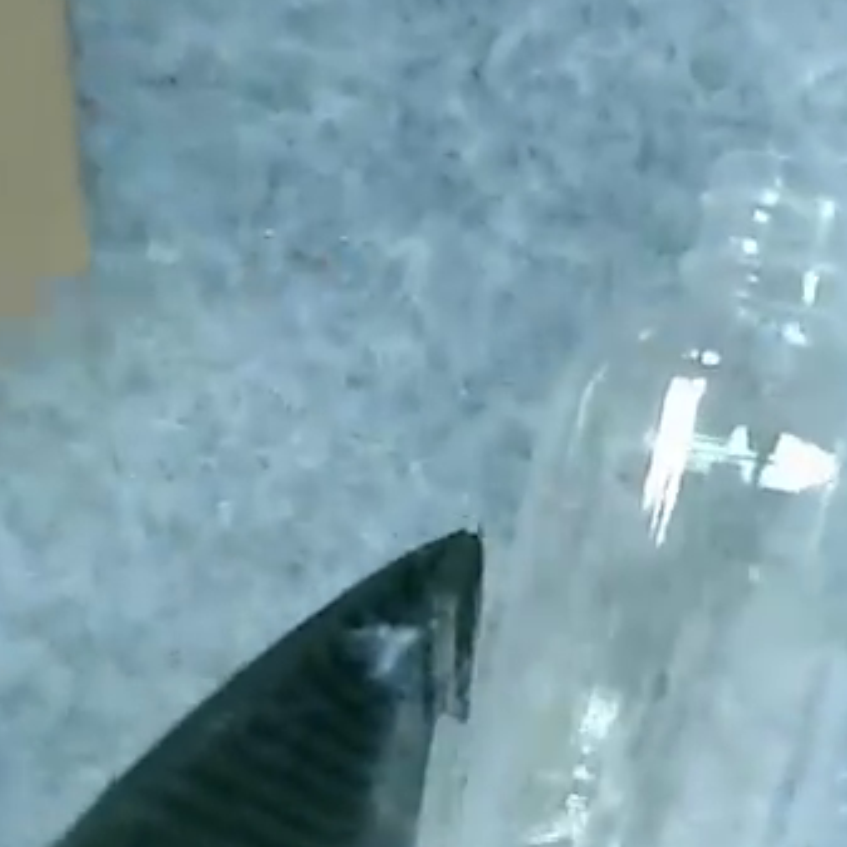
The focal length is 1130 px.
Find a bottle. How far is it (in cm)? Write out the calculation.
Position in the image: (662, 619)
Opposite edges: (517, 535), (842, 620)
Size in the image = √((842 - 517)² + (620 - 535)²) = 336 px
Physical size ≈ 4.6 cm
Distance from the camera = focal length · physical size / size in the image = 1130 · 4.6 / 336 = 15.5 cm
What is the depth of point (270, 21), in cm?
12.6
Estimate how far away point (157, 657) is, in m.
0.160
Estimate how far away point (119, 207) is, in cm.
13.4
